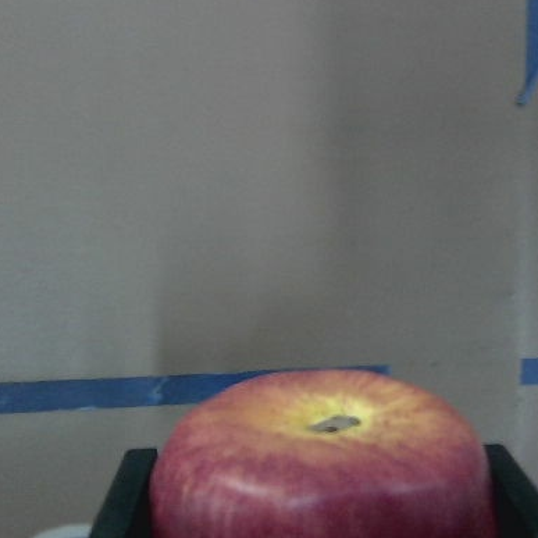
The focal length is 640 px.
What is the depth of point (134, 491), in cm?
13.1
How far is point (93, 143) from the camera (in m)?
0.214
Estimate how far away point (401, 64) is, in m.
0.230
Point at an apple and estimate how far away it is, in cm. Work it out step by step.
Position in the image: (306, 470)
Edges: (153, 470), (488, 470)
Span in the image = 488 - 153 = 335 px
Actual span: about 7.2 cm
Depth = focal length * actual span / span in the image = 640 * 7.2 / 335 = 13.8 cm
